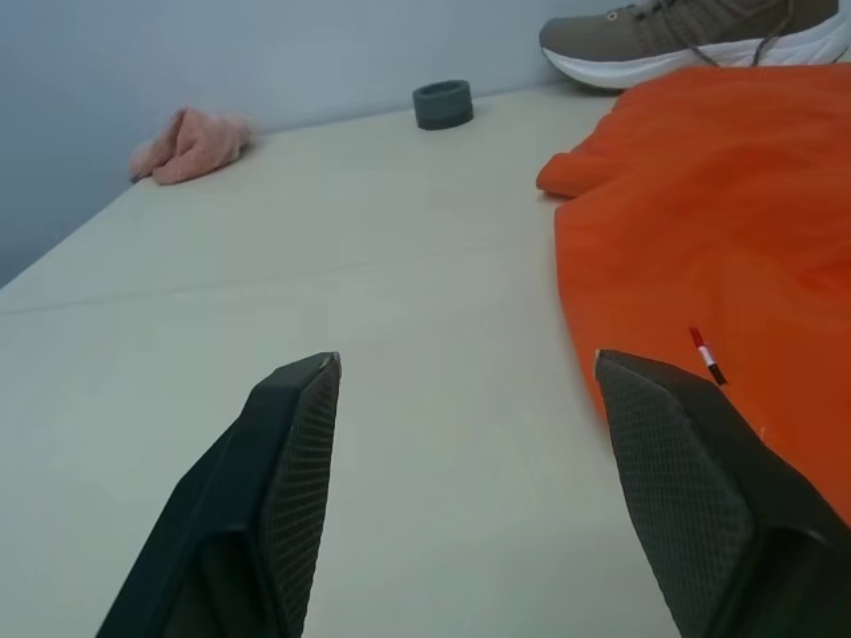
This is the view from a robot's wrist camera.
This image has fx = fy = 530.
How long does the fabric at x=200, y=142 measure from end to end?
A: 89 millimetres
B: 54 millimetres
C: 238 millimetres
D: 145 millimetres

D

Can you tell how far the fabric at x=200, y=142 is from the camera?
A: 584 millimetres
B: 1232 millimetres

A

